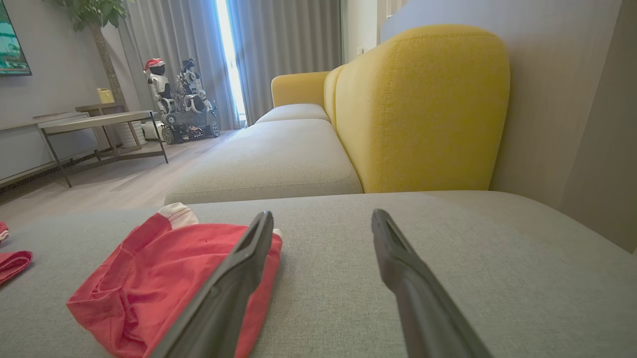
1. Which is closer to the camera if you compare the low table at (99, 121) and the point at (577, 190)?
That's the point at (577, 190).
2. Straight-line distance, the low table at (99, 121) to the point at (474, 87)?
I'd say 237.2 centimetres.
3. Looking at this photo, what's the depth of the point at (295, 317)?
The camera is 22.4 centimetres from the point at (295, 317).
